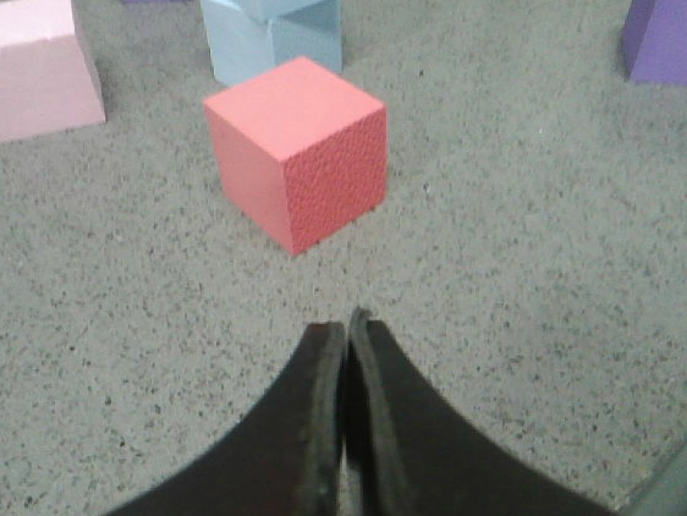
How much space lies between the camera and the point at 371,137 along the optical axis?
0.896ft

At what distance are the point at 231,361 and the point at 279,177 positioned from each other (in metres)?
0.08

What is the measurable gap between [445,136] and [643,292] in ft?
0.45

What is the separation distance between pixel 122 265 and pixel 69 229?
0.139 feet

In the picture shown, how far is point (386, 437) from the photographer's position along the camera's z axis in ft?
0.25

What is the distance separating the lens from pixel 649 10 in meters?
0.35

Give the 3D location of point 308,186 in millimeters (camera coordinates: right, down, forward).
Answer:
(-15, -32, 262)

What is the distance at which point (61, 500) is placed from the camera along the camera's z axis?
0.701 ft

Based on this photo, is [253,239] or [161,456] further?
[253,239]

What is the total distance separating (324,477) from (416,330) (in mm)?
187

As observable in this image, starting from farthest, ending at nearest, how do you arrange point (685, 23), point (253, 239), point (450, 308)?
point (685, 23), point (253, 239), point (450, 308)

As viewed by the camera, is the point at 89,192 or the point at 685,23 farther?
the point at 685,23

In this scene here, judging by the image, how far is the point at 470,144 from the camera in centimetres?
34.1

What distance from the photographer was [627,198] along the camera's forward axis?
307 millimetres

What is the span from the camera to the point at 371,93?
38.0 centimetres

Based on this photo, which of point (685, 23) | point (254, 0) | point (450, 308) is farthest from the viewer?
point (685, 23)

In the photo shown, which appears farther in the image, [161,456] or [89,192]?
[89,192]

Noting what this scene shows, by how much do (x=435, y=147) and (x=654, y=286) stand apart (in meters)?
0.14

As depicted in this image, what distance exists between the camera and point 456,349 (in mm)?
249

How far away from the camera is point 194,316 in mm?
264

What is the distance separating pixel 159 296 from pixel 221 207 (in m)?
0.06

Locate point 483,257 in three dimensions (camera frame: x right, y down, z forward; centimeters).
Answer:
(6.6, 0.0, 28.3)

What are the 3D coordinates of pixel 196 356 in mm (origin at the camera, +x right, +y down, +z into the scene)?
(-61, 40, 251)
